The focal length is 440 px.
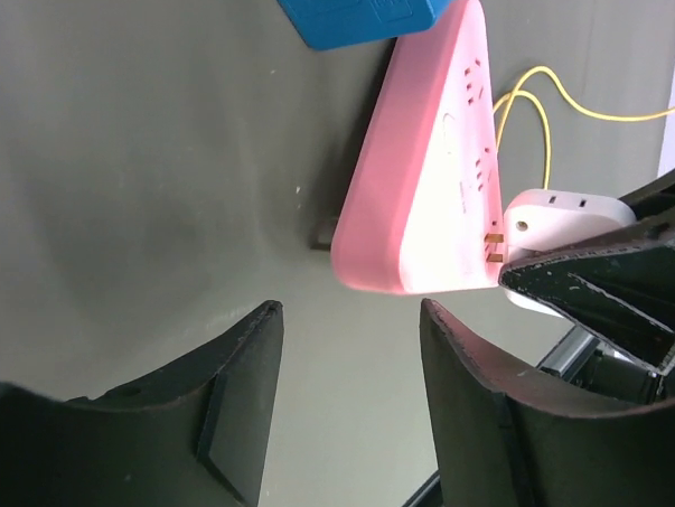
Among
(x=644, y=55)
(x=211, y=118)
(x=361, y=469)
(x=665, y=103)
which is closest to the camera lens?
(x=211, y=118)

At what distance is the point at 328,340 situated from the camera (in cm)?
20.7

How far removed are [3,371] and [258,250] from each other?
0.085m

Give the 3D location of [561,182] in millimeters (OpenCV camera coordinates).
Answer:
(194, -61, 373)

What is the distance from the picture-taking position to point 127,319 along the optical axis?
14.0 cm

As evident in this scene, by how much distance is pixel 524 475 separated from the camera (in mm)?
59

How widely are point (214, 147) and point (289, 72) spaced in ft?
0.139

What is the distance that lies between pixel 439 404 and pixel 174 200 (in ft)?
0.336

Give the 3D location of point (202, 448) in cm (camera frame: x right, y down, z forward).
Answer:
(-2.3, 3.3, 7.3)

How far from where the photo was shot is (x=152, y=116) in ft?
0.440

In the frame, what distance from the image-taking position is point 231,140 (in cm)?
15.3

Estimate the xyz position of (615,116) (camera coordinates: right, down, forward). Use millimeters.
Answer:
(287, -141, 441)

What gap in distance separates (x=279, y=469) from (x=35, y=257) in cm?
13.9

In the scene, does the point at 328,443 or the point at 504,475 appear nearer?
the point at 504,475

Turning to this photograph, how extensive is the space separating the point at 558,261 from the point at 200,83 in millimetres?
170

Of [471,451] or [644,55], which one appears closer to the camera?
[471,451]

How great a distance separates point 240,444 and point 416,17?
127mm

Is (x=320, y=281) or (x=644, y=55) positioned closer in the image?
(x=320, y=281)

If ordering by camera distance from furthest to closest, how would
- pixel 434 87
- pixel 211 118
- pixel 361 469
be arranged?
pixel 361 469 → pixel 434 87 → pixel 211 118

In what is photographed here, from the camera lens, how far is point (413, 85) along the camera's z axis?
0.569 feet

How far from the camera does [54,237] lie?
0.122 m

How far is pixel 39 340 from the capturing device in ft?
0.408

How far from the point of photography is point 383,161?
167 mm
